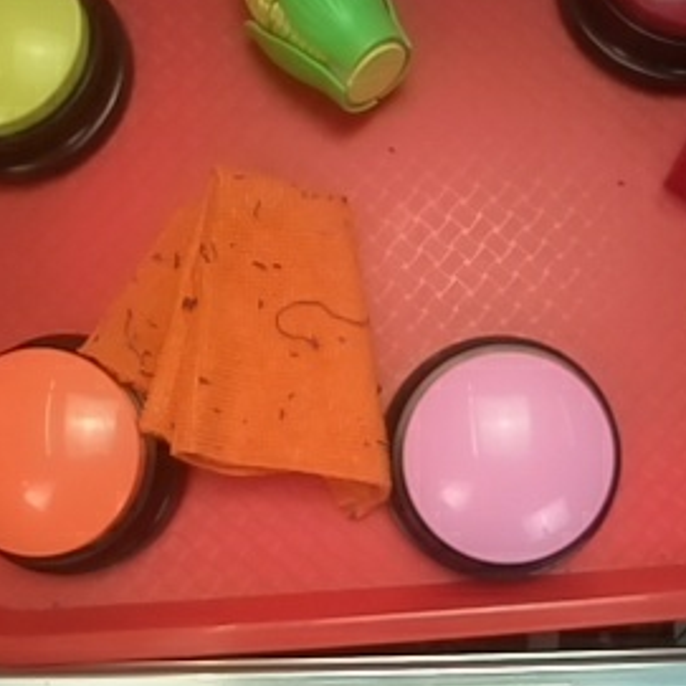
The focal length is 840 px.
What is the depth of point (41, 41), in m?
0.273
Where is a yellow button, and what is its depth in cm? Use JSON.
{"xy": [1, 46], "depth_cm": 27.0}
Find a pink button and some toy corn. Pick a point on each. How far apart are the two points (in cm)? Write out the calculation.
Pink button: at (505, 454), depth ≈ 26.8 cm
Toy corn: at (325, 13), depth ≈ 26.8 cm
Difference across the image ≈ 15.5 cm
Depth difference = 26.8 - 26.8 = 0.0 cm
Distance = sqrt(difference across the image^2 + depth difference^2) = sqrt(15.5^2 + 0.0^2) = 15.5 cm
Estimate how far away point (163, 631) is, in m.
0.282
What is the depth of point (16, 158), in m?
0.288
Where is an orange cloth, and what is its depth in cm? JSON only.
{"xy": [254, 340], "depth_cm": 27.9}
